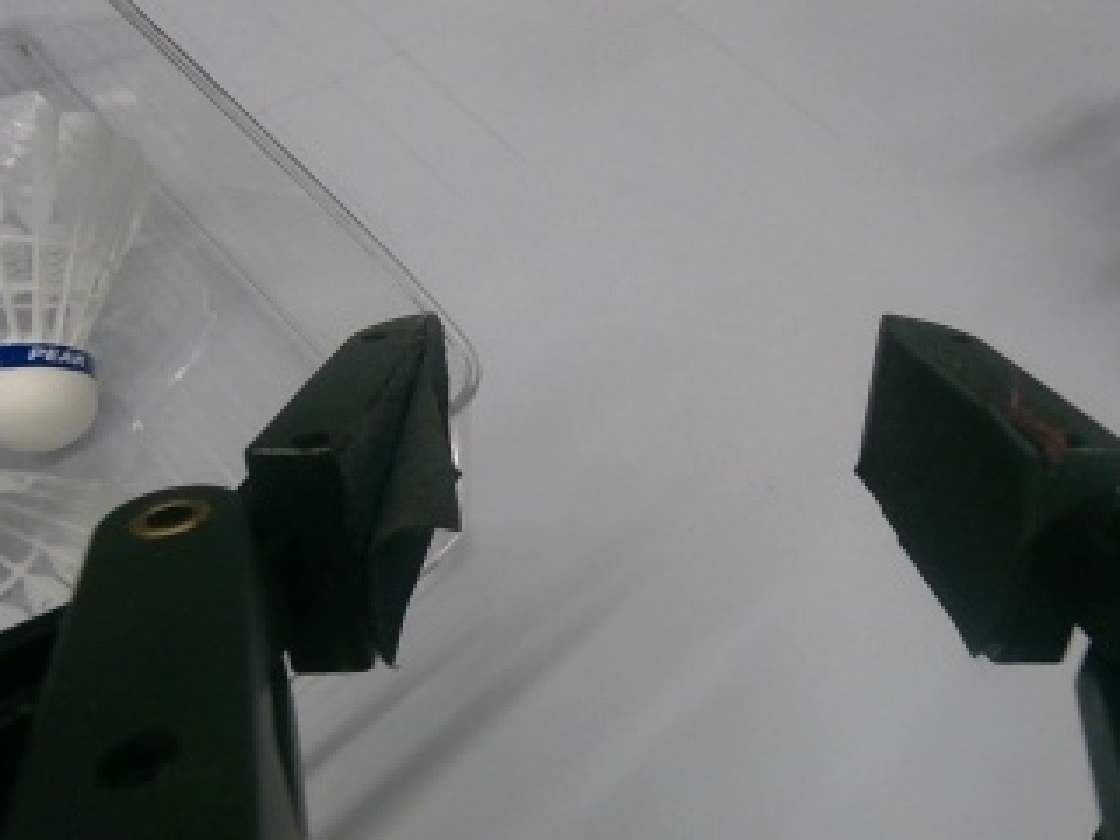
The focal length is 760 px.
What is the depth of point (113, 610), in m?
0.06
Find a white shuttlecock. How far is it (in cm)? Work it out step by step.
Pixel: (19, 187)
Opposite edges: (15, 96), (15, 449)
Apparent size = 449 − 96 = 353 px
Real size ≈ 8.3 cm
Distance from the camera = focal length × real size / apparent size = 760 × 8.3 / 353 = 17.9 cm
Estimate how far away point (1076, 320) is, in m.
0.30
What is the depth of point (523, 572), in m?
0.21
